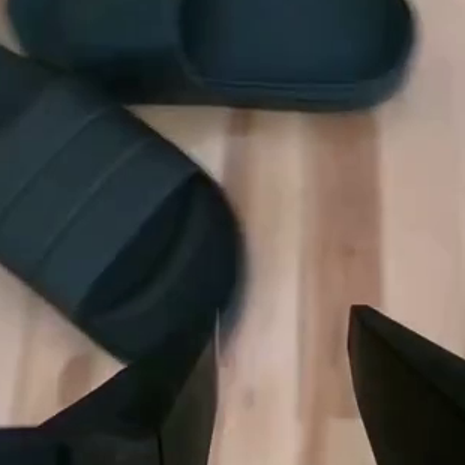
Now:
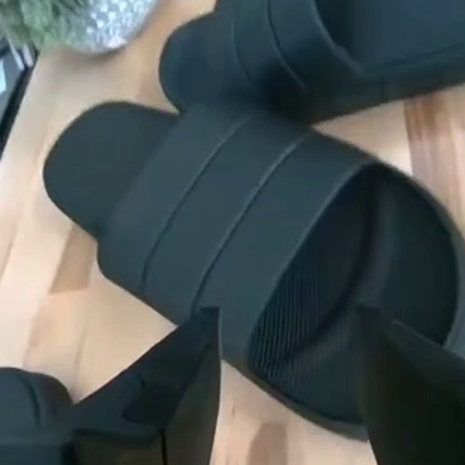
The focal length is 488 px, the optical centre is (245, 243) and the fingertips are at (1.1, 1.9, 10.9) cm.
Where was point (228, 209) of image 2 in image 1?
[78, 192]
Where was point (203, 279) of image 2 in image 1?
[50, 246]
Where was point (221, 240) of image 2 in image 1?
[70, 218]
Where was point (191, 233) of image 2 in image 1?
[43, 207]
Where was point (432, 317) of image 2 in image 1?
[215, 291]
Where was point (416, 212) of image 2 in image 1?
[217, 212]
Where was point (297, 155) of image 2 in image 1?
[140, 155]
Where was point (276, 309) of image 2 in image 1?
[106, 273]
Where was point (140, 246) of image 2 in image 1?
out of view
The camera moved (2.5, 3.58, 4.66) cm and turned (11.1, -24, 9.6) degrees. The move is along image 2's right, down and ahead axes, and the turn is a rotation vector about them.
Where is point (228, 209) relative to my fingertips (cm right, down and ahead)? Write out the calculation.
Match in image 1: (78, 192)
Lens distortion: small
Without the rotation = (78, 192) rotated by (-11.1, 24, -9.6) degrees = (290, 298)
Shift in y = 298 - 209 = 89 px
Pixels from centre = 298 - 243 = 55 px
Depth = (focal length * move down - pixels from centre * move ahead) / shift = (488 * 3.58 - 55 * 4.66) / 89 = (1747.04 - 256.3) / 89 = 1490.74 / 89 = 16.7 cm
Right of the camera = (x - centre x) * depth / focal length = (228 - 245) * 16.7 / 488 = -0.6 cm
Down from the camera = (y - centre y) * depth / focal length = (209 - 243) * 16.7 / 488 = -1.2 cm
Offset = (right, down, depth) - fingertips = (-0.6, -1.2, 16.7) - (1.1, 1.9, 10.9) = (-1.7, -3.1, 5.8) cm
If I closed now, would that point be between the fingertips? no
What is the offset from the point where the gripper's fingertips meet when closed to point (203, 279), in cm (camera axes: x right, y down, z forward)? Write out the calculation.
Match in image 1: (50, 246)
Lens distortion: small
Without the rotation = (50, 246) rotated by (-11.1, 24, -9.6) degrees = (273, 354)
Shift in y = 354 - 279 = 75 px
Pixels from centre = 354 - 243 = 111 px
Depth = (focal length * move down - pixels from centre * move ahead) / shift = (488 * 3.58 - 111 * 4.66) / 75 = (1747.04 - 517.26) / 75 = 1229.78 / 75 = 16.4 cm
Right of the camera = (x - centre x) * depth / focal length = (203 - 245) * 16.4 / 488 = -1.4 cm
Down from the camera = (y - centre y) * depth / focal length = (279 - 243) * 16.4 / 488 = 1.2 cm
Offset = (right, down, depth) - fingertips = (-1.4, 1.2, 16.4) - (1.1, 1.9, 10.9) = (-2.5, -0.7, 5.5) cm
If I closed now, would that point be between the fingertips? no
